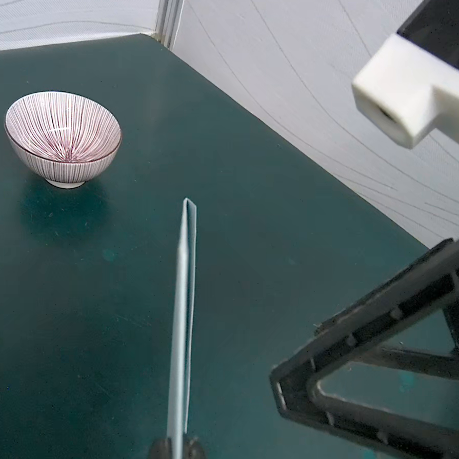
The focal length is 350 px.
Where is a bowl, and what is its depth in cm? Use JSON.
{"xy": [62, 130], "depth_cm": 38.8}
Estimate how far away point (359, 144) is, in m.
0.536
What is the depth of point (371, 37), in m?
0.473
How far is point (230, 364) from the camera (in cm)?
30.2
